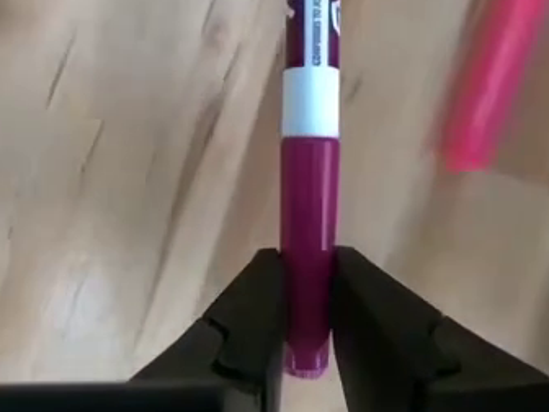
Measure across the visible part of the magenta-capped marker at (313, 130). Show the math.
Physical size ≈ 1.0 cm
Endpoints: (283, 130), (339, 130)
Apparent size = 339 - 283 = 56 px
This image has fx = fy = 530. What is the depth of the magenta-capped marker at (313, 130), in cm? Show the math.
Distance from the camera = focal length × physical size / apparent size = 530 × 1.0 / 56 = 9.5 cm
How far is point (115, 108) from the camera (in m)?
0.121
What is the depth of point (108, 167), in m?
0.122
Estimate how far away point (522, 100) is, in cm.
14.2
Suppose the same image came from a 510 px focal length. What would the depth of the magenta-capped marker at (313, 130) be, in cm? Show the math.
Distance from the camera = focal length × physical size / apparent size = 510 × 1.0 / 56 = 9.1 cm
